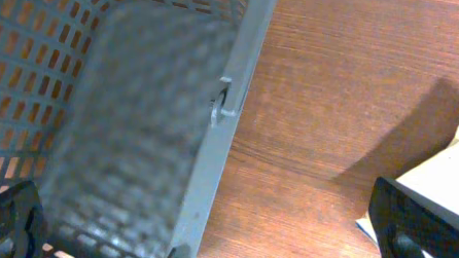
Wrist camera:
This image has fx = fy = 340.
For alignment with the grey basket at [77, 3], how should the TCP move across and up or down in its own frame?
Left 17.8 cm, then down 3.5 cm.
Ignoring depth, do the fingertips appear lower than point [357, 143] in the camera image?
Yes.
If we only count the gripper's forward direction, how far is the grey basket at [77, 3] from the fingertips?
Approx. 38.5 cm.
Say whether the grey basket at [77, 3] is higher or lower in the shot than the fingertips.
Higher.
